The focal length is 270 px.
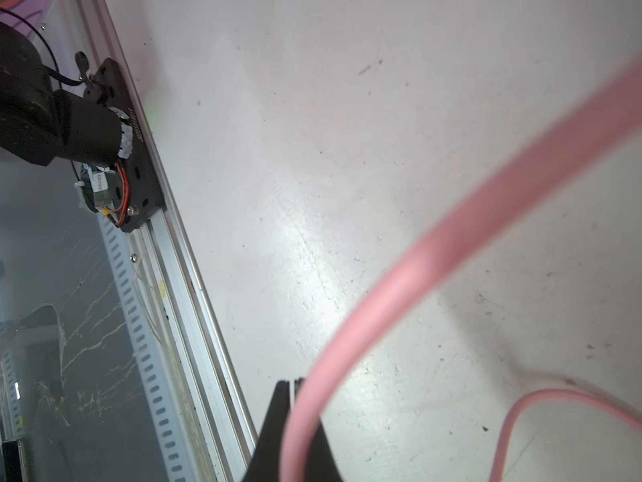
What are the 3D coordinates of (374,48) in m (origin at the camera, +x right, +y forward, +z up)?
(0.038, 0.199, 0.130)

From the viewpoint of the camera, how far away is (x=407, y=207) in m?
0.190

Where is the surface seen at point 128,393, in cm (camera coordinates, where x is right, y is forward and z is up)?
(-22.4, 29.3, -16.6)

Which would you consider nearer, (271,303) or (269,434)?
(269,434)

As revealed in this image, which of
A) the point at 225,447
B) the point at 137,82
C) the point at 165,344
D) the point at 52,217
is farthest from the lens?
the point at 52,217

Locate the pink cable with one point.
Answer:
(465, 233)

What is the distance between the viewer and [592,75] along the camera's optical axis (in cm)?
15.8

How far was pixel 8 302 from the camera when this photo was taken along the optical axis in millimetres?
418

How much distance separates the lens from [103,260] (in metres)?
0.313

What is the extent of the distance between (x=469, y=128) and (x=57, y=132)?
0.338m

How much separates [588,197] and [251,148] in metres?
0.226

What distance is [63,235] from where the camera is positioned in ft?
1.150

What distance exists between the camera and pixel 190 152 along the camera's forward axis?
26.5 cm

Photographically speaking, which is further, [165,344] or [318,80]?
[165,344]

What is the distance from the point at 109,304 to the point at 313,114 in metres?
0.319

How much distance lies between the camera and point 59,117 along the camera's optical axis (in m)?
0.231

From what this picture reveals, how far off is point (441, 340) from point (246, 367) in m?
0.161

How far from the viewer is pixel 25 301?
39.4 centimetres
